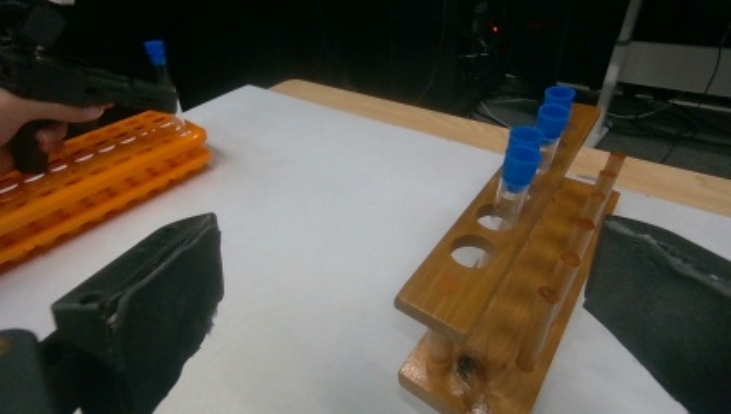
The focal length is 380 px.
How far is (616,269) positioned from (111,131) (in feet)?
1.687

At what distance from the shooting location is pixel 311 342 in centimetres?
24.9

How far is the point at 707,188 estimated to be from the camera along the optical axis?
1.183 feet

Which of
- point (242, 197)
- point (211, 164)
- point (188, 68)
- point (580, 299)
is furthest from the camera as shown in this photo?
point (188, 68)

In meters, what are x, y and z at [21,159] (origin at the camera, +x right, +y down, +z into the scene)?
(-0.318, -0.043, 0.345)

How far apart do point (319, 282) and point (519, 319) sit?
0.470ft

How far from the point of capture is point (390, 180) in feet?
1.269

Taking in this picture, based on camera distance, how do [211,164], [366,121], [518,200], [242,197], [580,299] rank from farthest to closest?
[366,121] > [211,164] > [242,197] > [580,299] > [518,200]

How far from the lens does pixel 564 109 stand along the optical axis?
8.13 inches

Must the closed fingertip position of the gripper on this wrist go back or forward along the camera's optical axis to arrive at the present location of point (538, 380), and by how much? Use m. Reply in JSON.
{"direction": "forward", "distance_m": 0.088}

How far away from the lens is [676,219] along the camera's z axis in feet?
0.996

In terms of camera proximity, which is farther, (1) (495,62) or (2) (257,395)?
(1) (495,62)

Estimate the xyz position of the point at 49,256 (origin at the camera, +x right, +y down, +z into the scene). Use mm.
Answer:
(-291, 46, 343)

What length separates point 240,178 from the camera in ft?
1.375

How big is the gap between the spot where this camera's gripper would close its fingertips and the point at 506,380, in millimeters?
142

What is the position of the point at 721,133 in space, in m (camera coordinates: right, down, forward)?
(1.451, -0.296, 1.517)

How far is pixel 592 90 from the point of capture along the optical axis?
1912 mm

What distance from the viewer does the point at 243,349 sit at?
9.80 inches

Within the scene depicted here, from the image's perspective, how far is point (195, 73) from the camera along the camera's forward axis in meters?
1.244

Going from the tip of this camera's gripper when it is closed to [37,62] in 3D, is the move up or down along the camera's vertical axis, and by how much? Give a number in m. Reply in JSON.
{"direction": "up", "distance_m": 0.121}

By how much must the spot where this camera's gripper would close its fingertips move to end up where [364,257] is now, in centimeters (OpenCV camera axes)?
(-0.9, 3.5, 19.2)

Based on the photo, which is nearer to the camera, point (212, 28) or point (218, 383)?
point (218, 383)

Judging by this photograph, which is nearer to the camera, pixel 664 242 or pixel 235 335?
pixel 664 242

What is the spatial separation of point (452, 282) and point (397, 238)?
14.9 centimetres

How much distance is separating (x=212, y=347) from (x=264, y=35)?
1.477 m

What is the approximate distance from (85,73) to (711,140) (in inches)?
79.07

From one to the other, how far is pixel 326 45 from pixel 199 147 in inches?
53.47
